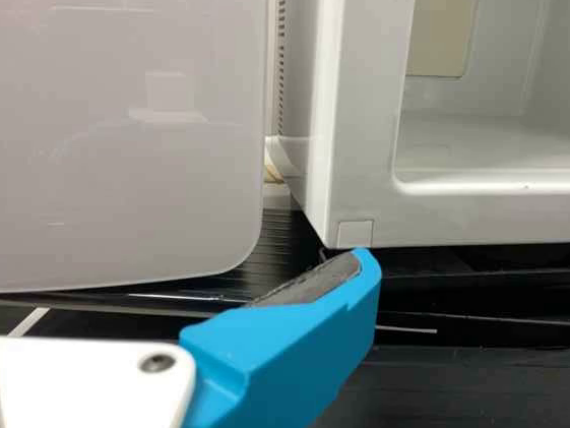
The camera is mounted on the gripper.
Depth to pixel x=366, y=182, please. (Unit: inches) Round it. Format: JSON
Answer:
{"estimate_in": 9}
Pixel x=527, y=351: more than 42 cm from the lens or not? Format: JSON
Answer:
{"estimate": false}
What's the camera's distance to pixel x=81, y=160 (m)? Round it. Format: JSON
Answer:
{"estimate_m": 0.24}
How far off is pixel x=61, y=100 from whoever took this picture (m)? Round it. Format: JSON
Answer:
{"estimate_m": 0.23}
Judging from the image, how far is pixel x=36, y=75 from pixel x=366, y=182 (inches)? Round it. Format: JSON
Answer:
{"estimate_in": 7}
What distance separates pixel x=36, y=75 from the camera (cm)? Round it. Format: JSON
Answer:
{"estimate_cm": 23}
